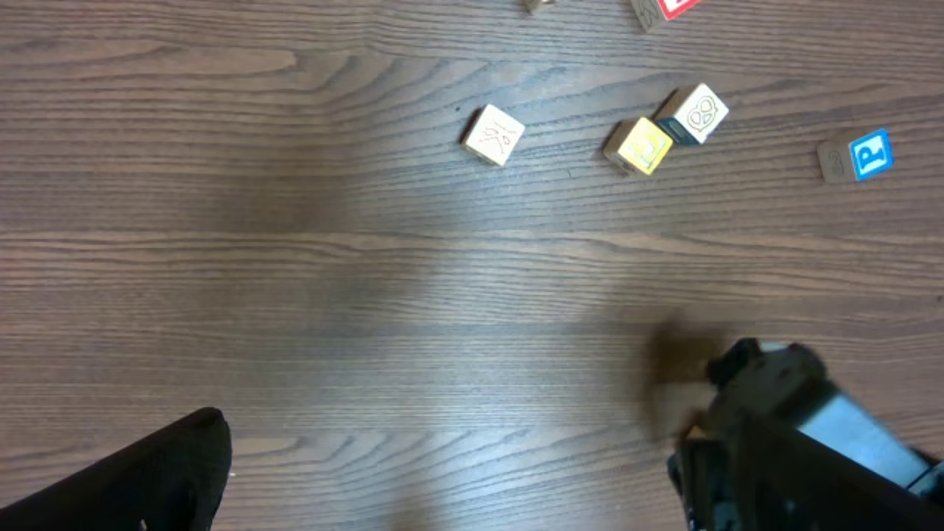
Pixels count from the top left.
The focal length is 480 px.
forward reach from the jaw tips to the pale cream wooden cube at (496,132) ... 9.9 inches
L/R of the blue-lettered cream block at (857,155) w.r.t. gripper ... right
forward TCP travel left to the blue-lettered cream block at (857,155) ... 11.0 inches
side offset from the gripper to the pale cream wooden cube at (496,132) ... 0.6 inches right
